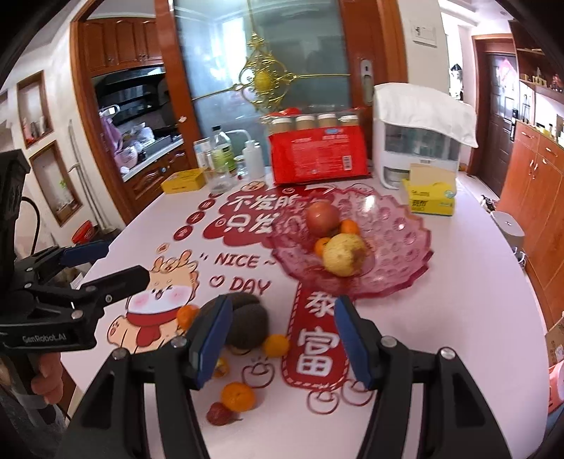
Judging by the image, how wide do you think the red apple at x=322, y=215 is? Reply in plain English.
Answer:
It's about 61 mm across.
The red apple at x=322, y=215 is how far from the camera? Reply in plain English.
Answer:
It's about 372 mm away.
